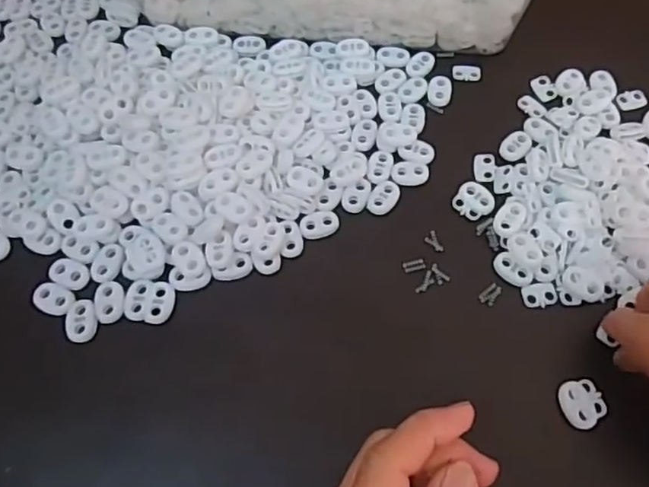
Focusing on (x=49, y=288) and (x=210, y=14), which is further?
(x=210, y=14)

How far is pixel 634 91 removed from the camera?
0.370 metres

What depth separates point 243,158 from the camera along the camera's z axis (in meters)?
0.352

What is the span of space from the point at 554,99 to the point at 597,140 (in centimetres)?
4.3

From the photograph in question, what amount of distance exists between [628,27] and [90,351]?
394 mm

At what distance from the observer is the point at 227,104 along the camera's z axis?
14.00 inches

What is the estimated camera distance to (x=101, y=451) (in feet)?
1.027

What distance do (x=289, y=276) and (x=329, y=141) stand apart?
0.085 meters

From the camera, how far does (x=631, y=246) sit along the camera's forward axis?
320 mm

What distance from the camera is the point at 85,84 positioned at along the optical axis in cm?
37.6

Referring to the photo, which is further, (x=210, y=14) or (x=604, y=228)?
(x=210, y=14)

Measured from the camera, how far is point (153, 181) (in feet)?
1.157

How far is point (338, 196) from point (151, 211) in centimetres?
10.7

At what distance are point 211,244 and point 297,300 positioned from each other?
5.7cm

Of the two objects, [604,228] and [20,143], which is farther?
[20,143]

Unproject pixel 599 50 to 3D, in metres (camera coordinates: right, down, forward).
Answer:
(0.186, -0.131, 0.380)

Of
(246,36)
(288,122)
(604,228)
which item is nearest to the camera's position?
(604,228)

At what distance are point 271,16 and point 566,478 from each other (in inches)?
14.59

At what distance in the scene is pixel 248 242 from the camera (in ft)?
1.111

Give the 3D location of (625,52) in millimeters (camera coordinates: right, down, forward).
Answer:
(204, -129, 380)

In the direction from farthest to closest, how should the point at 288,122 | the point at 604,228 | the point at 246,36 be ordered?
the point at 246,36, the point at 288,122, the point at 604,228

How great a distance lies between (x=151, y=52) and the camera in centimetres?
39.3

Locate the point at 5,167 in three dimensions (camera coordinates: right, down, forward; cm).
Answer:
(-19.2, -4.8, 37.2)
